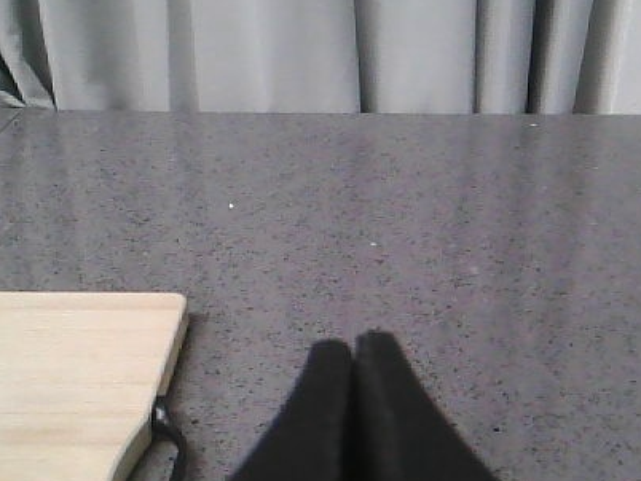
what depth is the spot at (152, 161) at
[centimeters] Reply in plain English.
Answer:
65.4 cm, roughly.
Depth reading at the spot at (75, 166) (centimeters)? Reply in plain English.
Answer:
I'd say 64.6 cm.
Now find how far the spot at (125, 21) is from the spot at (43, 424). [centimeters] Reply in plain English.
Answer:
roughly 46.3 cm
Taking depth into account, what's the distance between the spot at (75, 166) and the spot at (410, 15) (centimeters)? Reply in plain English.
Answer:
That's roughly 32.3 cm.
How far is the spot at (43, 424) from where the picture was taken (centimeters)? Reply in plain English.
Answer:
Close to 37.2 cm.
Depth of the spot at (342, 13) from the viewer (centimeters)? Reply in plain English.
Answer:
70.1 cm, roughly.
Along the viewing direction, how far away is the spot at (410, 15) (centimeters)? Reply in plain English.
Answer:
Close to 70.4 cm.
